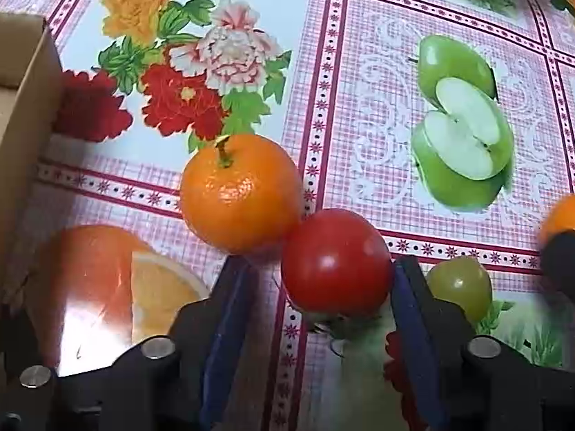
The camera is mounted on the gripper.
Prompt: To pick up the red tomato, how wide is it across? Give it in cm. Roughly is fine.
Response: 3 centimetres

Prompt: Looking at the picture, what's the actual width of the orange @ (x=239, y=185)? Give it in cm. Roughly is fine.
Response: 3 centimetres

